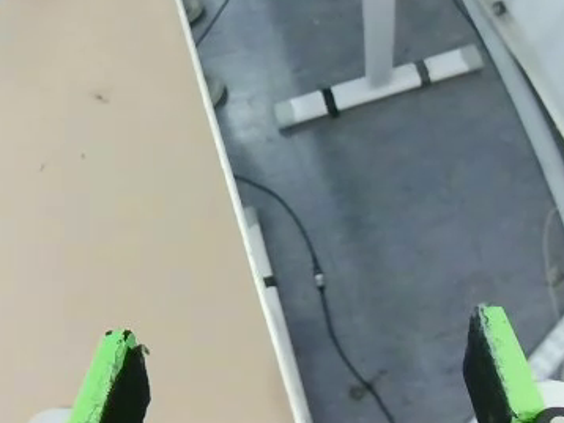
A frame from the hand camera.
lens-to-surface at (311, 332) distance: 122.9 centimeters
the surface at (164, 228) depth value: 36.3 centimeters
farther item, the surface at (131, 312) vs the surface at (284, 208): The surface at (284, 208)
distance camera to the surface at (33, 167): 38.2 centimeters
